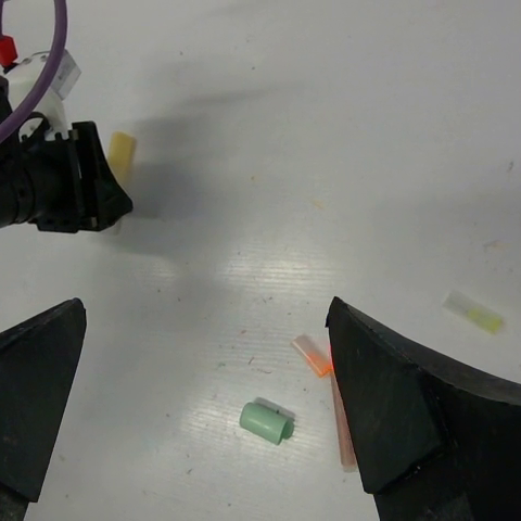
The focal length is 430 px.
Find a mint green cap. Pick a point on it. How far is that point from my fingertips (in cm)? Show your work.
Where the fingertips would meet: pixel (204, 311), depth ≈ 14.9 cm
Mint green cap: pixel (262, 420), depth ≈ 37.3 cm
Ahead = object depth - fingertip depth = 37.3 - 14.9 = 22.4 cm
Right of the fingertips ≈ 4.3 cm
Down from the fingertips ≈ 12.4 cm
Total distance = √(ahead² + right² + down²) = √(22.4² + 4.3² + 12.4²) = 26.0 cm
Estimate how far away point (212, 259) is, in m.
0.430
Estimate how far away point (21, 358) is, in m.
0.104
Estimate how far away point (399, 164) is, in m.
0.366
